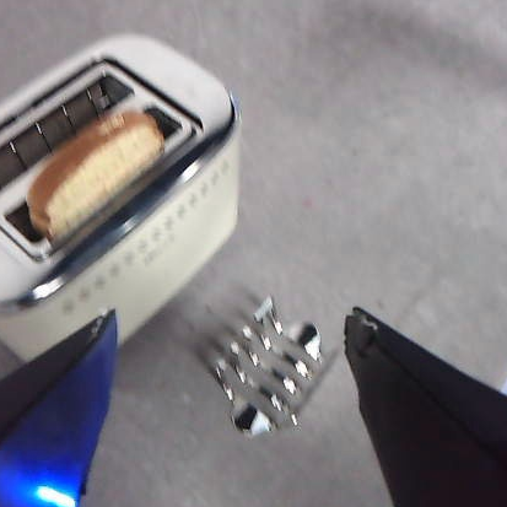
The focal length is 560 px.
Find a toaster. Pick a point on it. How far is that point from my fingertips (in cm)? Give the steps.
Where the fingertips would meet: pixel (232, 328), depth ~ 13.3 cm
Toaster: pixel (116, 254), depth ~ 39.0 cm
Ahead = object depth - fingertip depth = 39.0 - 13.3 = 25.7 cm
Right of the fingertips ~ -8.2 cm
Down from the fingertips ~ 0.1 cm
Straight-line distance = sqrt(ahead**2 + right**2 + down**2) = sqrt(25.7**2 + (-8.2)**2 + 0.1**2) = 27.0 cm
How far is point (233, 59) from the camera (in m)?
0.720
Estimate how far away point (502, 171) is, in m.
0.623
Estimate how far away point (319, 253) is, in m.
0.574
